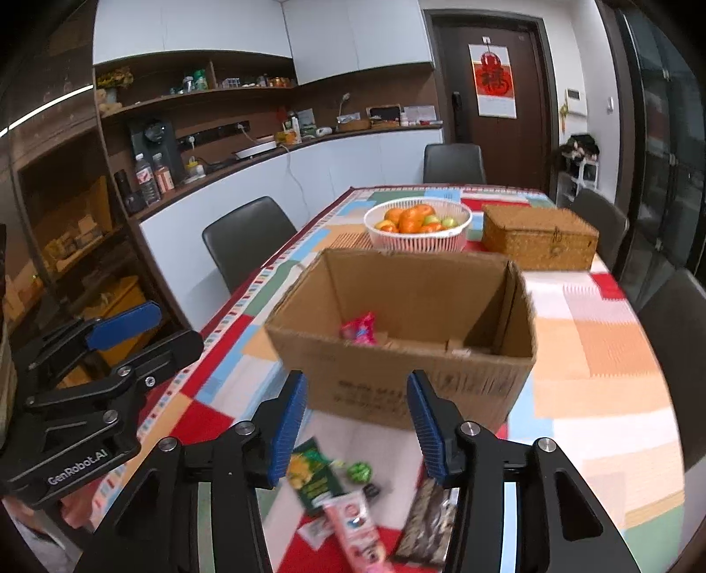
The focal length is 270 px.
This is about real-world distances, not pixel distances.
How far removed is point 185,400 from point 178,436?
6.8cm

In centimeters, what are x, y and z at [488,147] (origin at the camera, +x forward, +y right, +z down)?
(184.2, 111.3, -132.5)

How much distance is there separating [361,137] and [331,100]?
55.9 cm

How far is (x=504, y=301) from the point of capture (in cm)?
28.6

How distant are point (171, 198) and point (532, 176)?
2.58 m

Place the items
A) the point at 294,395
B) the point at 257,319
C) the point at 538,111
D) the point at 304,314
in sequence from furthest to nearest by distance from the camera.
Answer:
the point at 538,111
the point at 257,319
the point at 304,314
the point at 294,395

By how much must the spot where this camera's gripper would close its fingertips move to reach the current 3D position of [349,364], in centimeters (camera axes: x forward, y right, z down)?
(9.4, -0.7, 1.4)

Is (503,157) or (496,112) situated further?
(503,157)

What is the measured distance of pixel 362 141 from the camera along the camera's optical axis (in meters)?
1.75

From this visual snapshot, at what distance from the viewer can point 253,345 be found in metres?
0.45

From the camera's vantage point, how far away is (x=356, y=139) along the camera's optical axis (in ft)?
5.75

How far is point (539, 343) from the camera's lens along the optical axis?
340 millimetres

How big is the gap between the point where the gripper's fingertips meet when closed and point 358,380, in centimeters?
11.2

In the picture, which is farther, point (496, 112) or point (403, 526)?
point (496, 112)

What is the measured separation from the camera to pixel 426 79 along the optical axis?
1.50m

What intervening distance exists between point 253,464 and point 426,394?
0.07m

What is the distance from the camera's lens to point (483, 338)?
0.34 meters

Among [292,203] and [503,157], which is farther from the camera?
[503,157]

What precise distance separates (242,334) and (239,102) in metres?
1.90

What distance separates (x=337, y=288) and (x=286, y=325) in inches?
4.63

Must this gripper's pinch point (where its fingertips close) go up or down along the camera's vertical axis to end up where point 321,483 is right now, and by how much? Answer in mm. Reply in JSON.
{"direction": "down", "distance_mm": 152}

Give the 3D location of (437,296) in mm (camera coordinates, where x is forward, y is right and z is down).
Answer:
(323, 99, -9)

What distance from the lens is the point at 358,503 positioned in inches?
8.13

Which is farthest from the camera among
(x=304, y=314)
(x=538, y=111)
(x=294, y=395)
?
(x=538, y=111)

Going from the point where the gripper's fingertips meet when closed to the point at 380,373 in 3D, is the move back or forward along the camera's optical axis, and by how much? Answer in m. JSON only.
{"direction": "forward", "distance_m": 0.087}

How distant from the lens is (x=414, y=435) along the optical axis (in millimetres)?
279

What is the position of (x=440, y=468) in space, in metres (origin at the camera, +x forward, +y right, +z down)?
(0.066, 0.024, 0.048)
